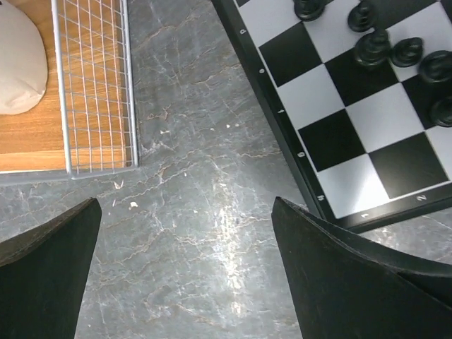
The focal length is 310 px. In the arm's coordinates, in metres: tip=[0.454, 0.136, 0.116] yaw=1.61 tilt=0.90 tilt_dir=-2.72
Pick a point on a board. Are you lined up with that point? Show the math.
Board: at (385, 167)
Going straight down, the gripper lands at: (241, 183)
Error right in the image ≈ 0.096 m
Error up in the image ≈ 0.015 m
Image right, in the arm's axes = (cos(yaw), sin(yaw)) = (cos(1.61), sin(1.61)) = (-0.039, 0.999)
Image up, in the arm's axes = (-sin(yaw), cos(yaw)) = (-0.999, -0.039)
Move = error right × image right + error up × image up = 0.096 × (-0.039, 0.999) + 0.015 × (-0.999, -0.039) = (-0.019, 0.095) m
Target = tip + move = (0.454, 0.136) + (-0.019, 0.095) = (0.435, 0.231) m
Distance to move = √((-0.019)² + 0.095²) = 0.097 m
Lined up (within 0.02 m)? 0.097 ≥ 0.02, so no
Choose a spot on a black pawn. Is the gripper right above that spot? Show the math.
Black pawn: at (407, 49)
Going straight down, the gripper lands at: (241, 183)
Error right in the image ≈ 0.103 m
Error up in the image ≈ 0.082 m
Image right, in the arm's axes = (cos(yaw), sin(yaw)) = (cos(1.61), sin(1.61)) = (-0.039, 0.999)
Image up, in the arm's axes = (-sin(yaw), cos(yaw)) = (-0.999, -0.039)
Move = error right × image right + error up × image up = 0.103 × (-0.039, 0.999) + 0.082 × (-0.999, -0.039) = (-0.086, 0.100) m
Target = tip + move = (0.454, 0.136) + (-0.086, 0.100) = (0.368, 0.236) m
Distance to move = √((-0.086)² + 0.100²) = 0.132 m
Lined up (within 0.02 m)? 0.132 ≥ 0.02, so no
